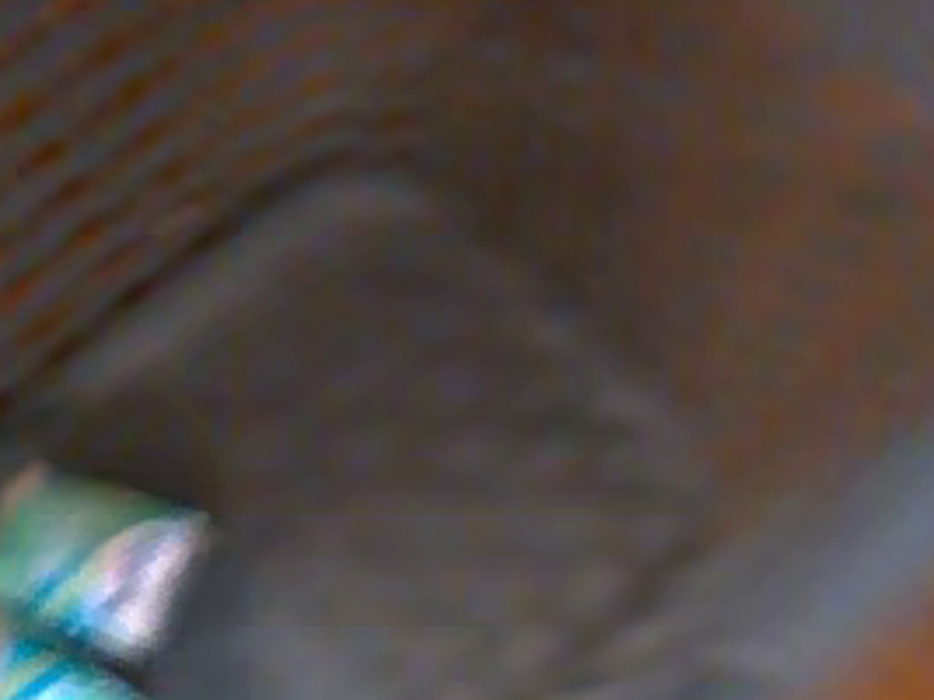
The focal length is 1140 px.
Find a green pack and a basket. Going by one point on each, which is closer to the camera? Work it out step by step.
Green pack: pixel (89, 551), depth ≈ 42.8 cm
Basket: pixel (446, 173), depth ≈ 49.7 cm
Compare the depths: 42.8 < 49.7
Answer: green pack
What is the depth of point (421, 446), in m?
0.467
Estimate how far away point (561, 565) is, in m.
0.447
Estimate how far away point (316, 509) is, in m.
0.459
